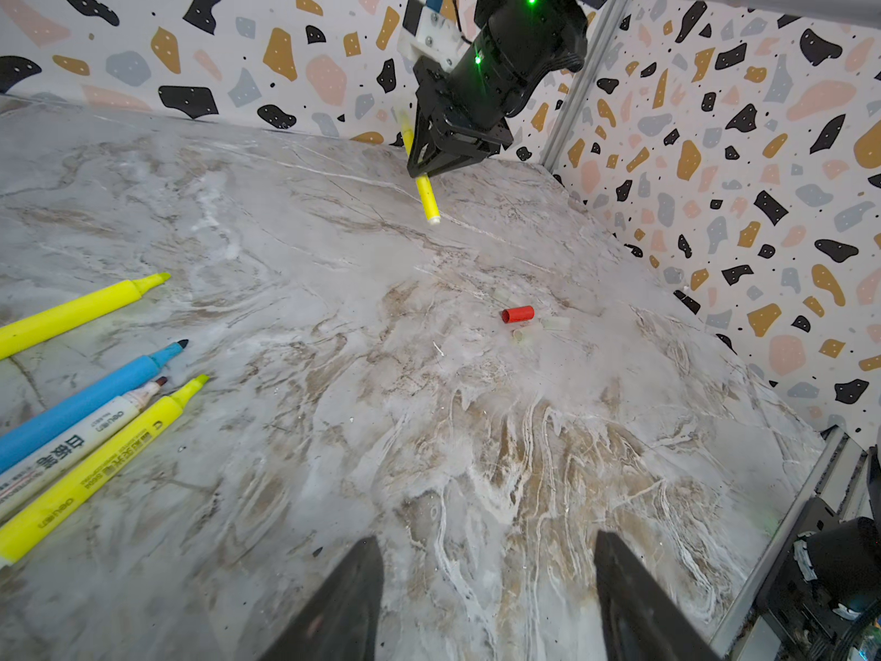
Within the frame, could more equal-width items be lined up side by side to the right of the yellow highlighter at pixel (59, 501) than to its left? yes
Splitting the image down the middle and listing items per half, on which half's list, left or right, does the blue pen at pixel (99, 393) not appear? right
Trimming the image from the top edge downward, which of the blue pen at pixel (99, 393) or the yellow highlighter at pixel (59, 501) stays visible longer? the yellow highlighter
